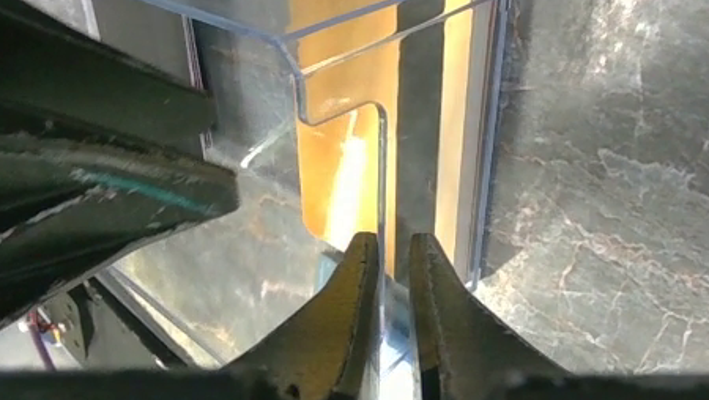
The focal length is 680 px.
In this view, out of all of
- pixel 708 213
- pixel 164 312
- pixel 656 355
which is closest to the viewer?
pixel 708 213

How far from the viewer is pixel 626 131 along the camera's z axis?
13.7 centimetres

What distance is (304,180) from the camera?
0.224 m

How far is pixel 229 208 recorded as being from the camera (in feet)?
0.588

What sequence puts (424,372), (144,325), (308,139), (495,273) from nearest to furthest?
1. (424,372)
2. (495,273)
3. (308,139)
4. (144,325)

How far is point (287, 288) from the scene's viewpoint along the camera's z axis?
26.7cm

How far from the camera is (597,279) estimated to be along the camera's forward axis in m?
0.160

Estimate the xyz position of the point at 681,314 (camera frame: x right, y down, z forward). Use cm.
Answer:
(7.3, 2.5, 14.7)

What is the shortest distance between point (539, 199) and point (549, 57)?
3.6cm

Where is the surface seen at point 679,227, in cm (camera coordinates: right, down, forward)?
(6.8, 0.6, 13.8)

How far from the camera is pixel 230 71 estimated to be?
230 mm

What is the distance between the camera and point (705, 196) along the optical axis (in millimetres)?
131

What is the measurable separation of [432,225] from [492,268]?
20mm

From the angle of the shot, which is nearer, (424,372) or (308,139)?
(424,372)

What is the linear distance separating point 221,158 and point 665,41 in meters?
0.174

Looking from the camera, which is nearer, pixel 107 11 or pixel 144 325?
pixel 107 11

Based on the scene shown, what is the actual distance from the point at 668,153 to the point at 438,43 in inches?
2.26

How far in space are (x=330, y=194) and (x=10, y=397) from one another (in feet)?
0.601

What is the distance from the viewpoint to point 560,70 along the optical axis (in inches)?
5.60

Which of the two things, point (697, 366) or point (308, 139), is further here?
point (308, 139)

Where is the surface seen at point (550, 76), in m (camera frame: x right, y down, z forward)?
(0.043, -0.027, 0.144)

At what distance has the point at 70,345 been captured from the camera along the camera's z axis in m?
0.498
